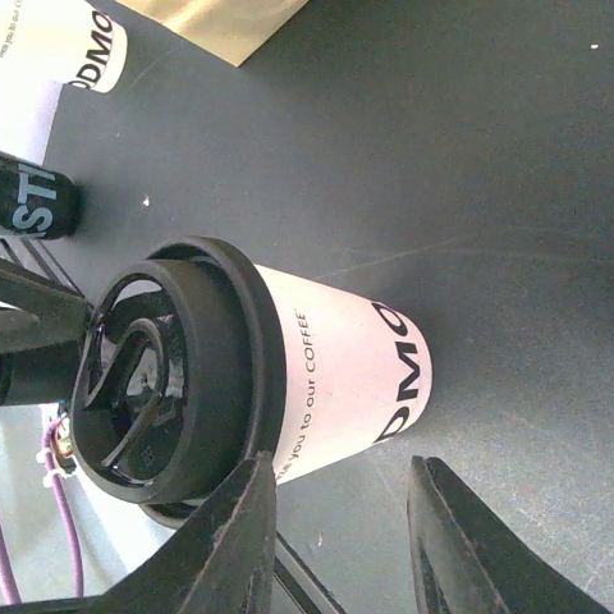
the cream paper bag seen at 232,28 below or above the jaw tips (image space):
above
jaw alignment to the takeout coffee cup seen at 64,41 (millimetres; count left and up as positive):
(221, 91)
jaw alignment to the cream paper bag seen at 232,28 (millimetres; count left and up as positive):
(65, 92)
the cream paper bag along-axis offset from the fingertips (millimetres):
268
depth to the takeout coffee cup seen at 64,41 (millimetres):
398
